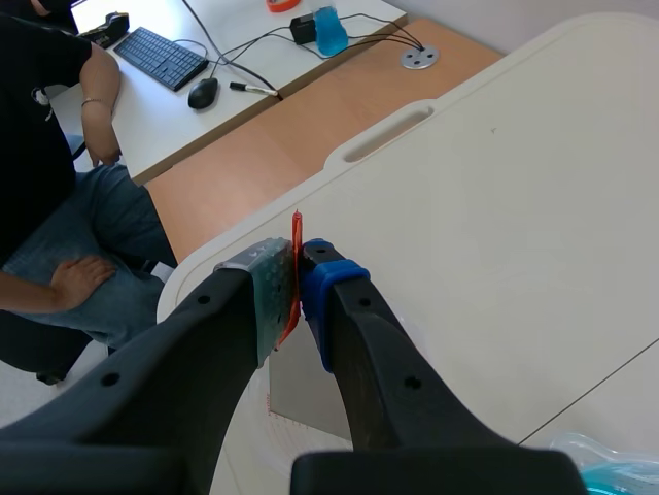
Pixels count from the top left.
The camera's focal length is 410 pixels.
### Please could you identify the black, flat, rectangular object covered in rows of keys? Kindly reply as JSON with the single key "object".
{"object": "keyboard"}

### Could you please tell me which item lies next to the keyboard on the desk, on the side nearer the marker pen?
A black computer mouse.

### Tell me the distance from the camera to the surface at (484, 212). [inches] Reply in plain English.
The surface at (484, 212) sits 13 inches from the camera.

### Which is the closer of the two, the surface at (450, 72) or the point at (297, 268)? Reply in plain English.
Measured from the camera, the closer of the surface at (450, 72) and the point at (297, 268) is the point at (297, 268).

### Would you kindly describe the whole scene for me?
A dark two-fingered gripper holds a thin reddish-orange object above a pale folding table. Behind it is a desk with computer accessories and cables, and a person in a dark top and jeans sits at the left.

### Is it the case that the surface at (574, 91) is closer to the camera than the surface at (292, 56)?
Yes

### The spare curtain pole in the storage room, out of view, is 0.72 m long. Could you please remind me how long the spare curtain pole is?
The spare curtain pole is 0.72 m long.

